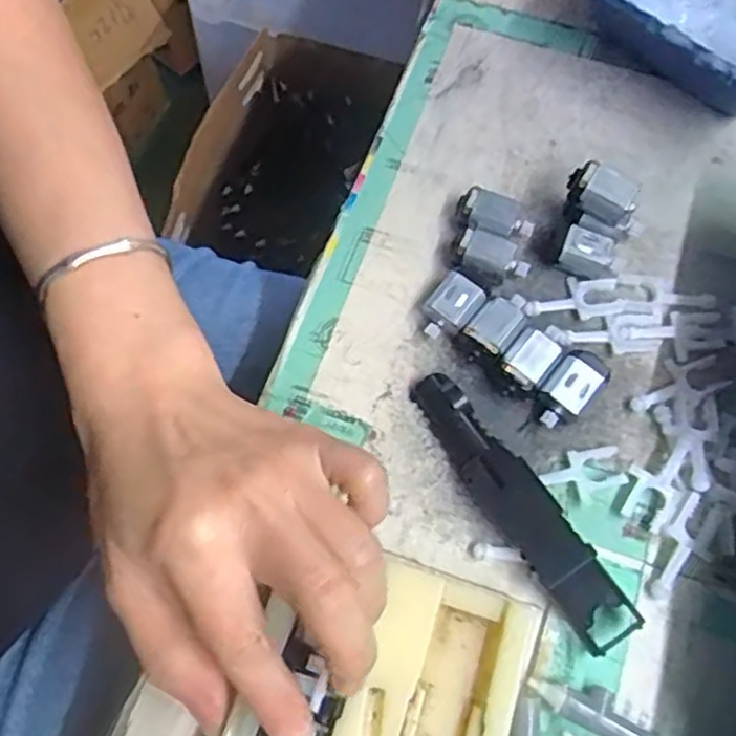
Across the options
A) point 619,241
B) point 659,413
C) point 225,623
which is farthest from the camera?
point 619,241

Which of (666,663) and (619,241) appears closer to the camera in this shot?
(666,663)

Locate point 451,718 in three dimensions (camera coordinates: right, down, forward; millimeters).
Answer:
(28, 118, 246)

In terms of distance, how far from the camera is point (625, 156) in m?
0.35

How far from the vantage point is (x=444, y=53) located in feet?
1.21

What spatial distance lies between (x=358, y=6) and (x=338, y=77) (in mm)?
198

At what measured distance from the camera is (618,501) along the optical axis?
282 millimetres

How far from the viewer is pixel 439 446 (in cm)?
29.3

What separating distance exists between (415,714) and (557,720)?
0.05 meters

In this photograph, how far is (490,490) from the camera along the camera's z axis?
10.93 inches

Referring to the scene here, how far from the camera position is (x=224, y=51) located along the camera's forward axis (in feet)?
3.10

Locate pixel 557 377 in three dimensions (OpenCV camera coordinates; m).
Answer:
(0.075, 0.004, 0.288)

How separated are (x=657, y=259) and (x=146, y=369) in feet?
0.73

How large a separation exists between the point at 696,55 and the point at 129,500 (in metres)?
0.29

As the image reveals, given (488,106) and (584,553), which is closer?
(584,553)

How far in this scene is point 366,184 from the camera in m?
0.34

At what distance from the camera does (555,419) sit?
0.29m

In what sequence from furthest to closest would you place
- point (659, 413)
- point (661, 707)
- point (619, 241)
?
point (619, 241)
point (659, 413)
point (661, 707)

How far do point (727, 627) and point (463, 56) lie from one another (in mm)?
283

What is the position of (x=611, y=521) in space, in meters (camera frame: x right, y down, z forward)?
(0.094, 0.059, 0.281)

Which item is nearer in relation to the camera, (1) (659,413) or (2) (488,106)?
(1) (659,413)

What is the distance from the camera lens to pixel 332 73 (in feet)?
2.48

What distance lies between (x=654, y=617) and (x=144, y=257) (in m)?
0.23
